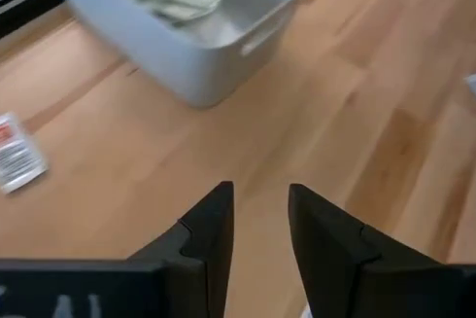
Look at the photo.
Input: Left of the end effector or right of it, where's the red-marked packet?
Output: left
Input: Quick check: fingertips to the red-marked packet, along the approach axis, how far? [centimetres]
Output: around 11.6 cm
